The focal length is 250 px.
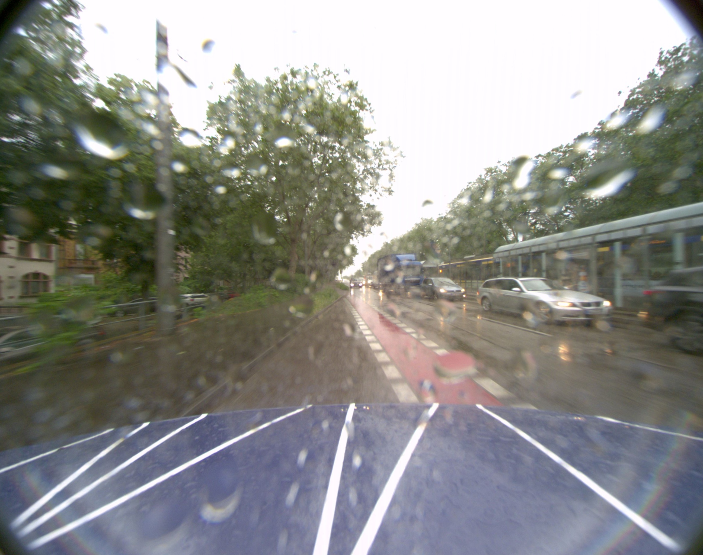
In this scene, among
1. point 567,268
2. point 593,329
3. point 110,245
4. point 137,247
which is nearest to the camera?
point 593,329

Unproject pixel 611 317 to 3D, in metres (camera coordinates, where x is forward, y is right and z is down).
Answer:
(6.59, 6.89, 1.00)

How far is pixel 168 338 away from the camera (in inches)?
255

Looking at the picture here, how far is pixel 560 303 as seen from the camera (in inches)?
275

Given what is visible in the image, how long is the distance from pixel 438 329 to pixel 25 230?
1962cm

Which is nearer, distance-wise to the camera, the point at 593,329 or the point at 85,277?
the point at 593,329

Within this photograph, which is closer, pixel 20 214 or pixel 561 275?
pixel 561 275

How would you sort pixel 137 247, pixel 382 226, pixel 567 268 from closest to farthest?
pixel 567 268 → pixel 137 247 → pixel 382 226

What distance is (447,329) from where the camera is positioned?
7.54 m

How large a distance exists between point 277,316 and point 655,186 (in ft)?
181

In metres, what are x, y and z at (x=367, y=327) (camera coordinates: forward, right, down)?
(8.33, 0.51, 1.59)

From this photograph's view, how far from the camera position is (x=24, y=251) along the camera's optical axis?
22.5 metres

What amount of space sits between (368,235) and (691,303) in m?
27.5

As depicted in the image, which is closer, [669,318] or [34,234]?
[669,318]

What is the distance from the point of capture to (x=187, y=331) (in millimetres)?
7621

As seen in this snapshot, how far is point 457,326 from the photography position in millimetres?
7974

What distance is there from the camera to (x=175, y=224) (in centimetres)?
1660

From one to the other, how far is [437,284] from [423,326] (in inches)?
411

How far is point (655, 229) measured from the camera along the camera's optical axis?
693 centimetres

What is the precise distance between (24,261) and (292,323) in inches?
1175

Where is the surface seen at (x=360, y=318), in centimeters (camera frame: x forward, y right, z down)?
(1034, 33, 159)

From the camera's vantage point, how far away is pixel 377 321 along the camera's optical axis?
30.6 ft

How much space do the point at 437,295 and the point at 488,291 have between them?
506 centimetres
